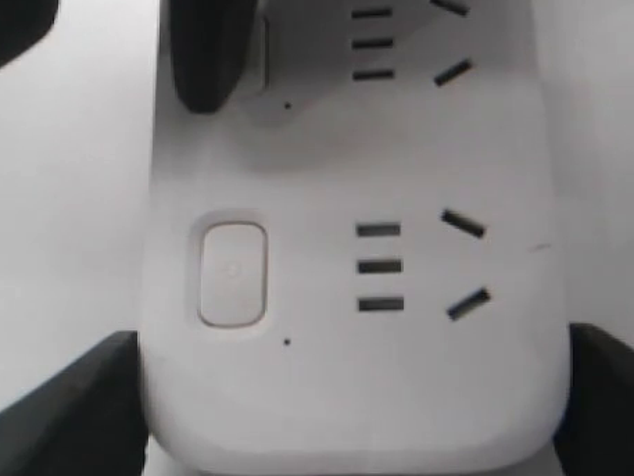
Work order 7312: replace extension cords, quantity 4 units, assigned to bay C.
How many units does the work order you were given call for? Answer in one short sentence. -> The work order calls for 4 units.
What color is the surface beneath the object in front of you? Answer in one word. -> White
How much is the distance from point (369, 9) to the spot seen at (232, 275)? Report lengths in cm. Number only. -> 5.4
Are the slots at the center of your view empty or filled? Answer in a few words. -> Empty, nothing inserted
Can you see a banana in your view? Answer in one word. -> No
